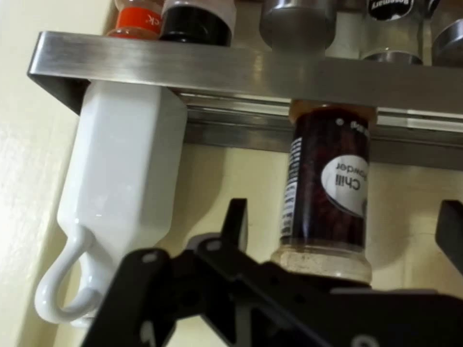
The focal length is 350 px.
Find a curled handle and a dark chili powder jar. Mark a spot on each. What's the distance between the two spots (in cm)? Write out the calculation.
Curled handle: at (47, 288), depth ≈ 16.1 cm
Dark chili powder jar: at (332, 182), depth ≈ 16.4 cm
Gap in the image plane ≈ 13.8 cm
Depth gap = 16.4 − 16.1 = 0.3 cm
Straight-line distance = √(gap in the image plane² + depth gap²) = √(13.8² + 0.3²) = 13.8 cm
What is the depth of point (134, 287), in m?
0.094
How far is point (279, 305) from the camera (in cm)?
8.2
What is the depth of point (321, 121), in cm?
17.5
